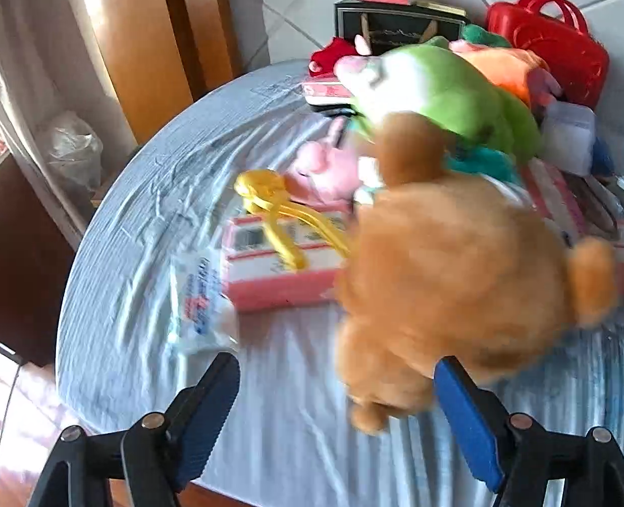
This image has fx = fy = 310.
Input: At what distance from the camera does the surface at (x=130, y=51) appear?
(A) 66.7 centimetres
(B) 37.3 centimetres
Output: A
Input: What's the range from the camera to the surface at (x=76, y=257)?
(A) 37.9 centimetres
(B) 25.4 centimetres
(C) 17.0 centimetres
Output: A
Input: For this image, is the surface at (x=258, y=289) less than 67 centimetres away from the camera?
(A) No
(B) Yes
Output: B
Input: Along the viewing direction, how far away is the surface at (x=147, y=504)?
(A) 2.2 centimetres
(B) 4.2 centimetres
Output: B
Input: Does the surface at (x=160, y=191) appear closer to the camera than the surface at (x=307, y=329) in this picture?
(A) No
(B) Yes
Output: A
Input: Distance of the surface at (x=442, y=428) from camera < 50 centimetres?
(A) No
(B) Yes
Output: B
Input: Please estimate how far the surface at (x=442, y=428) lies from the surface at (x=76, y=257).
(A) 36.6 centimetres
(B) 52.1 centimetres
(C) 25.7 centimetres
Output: B
